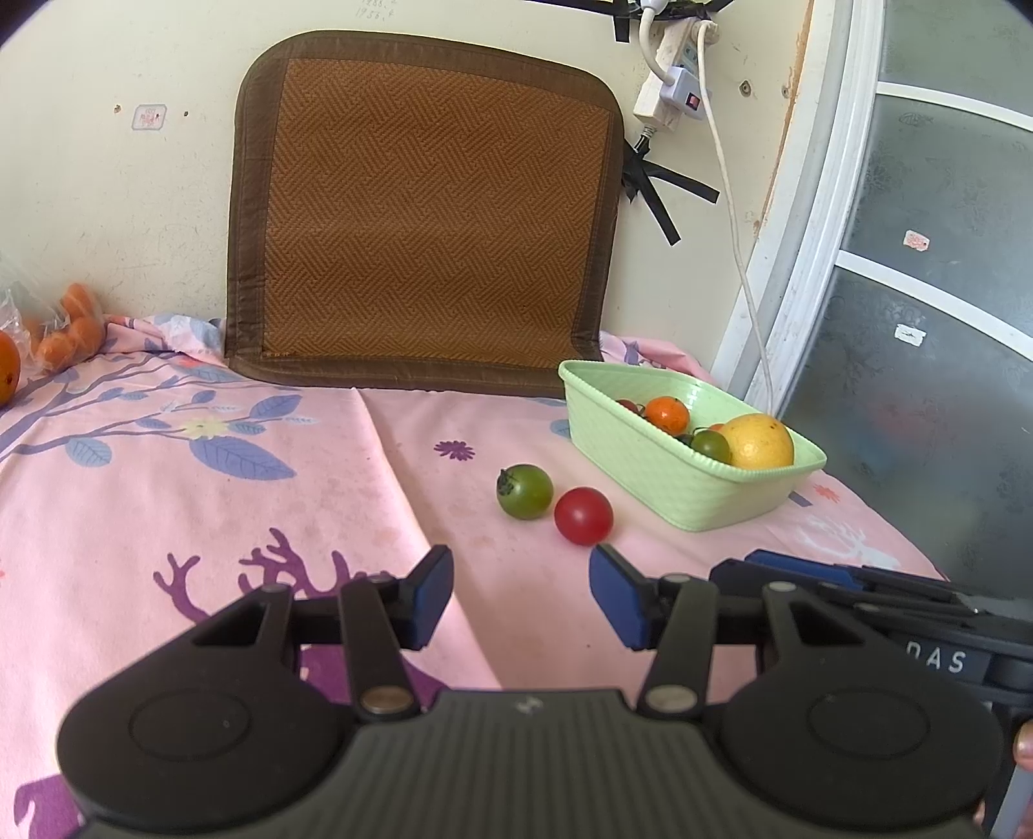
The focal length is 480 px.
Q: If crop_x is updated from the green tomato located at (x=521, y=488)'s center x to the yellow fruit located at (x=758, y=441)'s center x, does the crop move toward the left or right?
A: Right
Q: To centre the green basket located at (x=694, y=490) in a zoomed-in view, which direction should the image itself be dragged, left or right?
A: Left
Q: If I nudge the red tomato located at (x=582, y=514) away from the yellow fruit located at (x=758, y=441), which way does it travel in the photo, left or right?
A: Left
